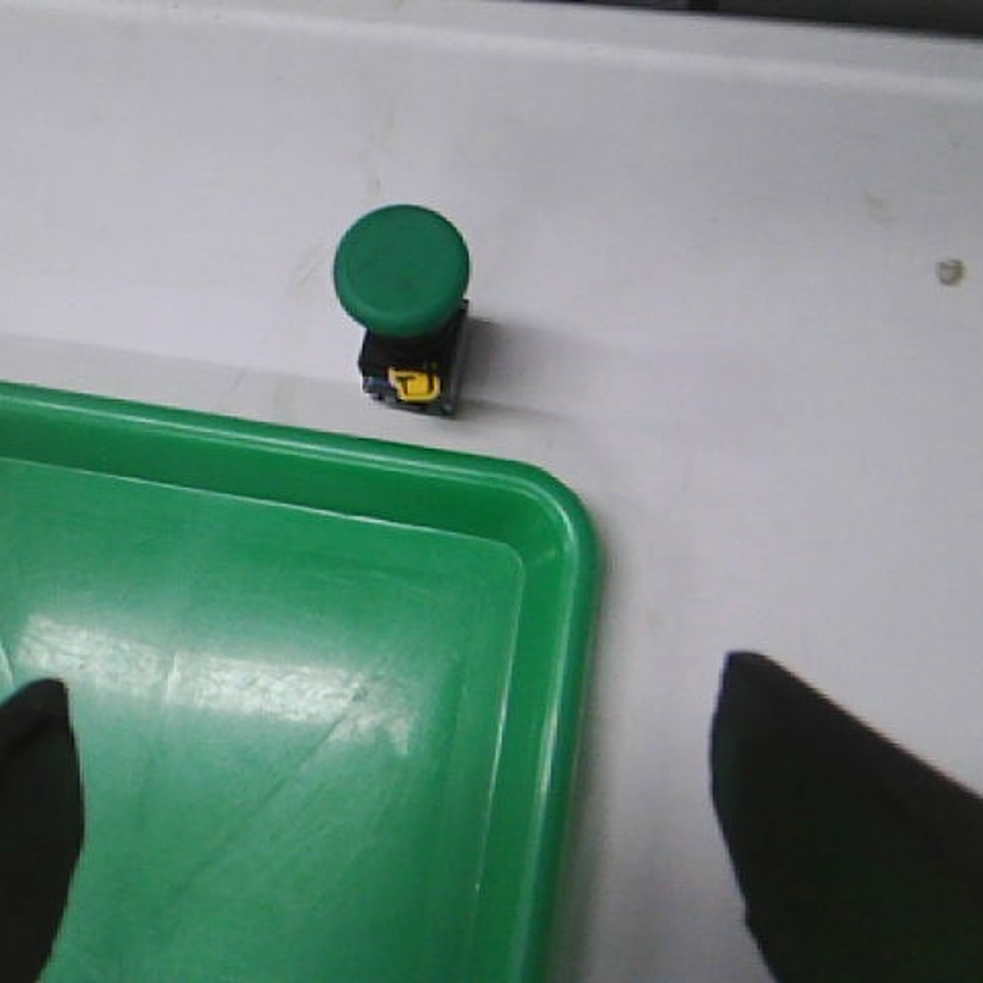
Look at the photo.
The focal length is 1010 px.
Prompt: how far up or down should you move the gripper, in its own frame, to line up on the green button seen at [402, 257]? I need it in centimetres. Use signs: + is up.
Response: 2.8

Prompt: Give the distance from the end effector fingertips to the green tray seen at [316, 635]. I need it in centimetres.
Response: 21.3

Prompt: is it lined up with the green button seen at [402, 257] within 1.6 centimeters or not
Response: no

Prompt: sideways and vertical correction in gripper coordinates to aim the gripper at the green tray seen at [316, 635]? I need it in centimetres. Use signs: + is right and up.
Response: [-2.7, -9.5]

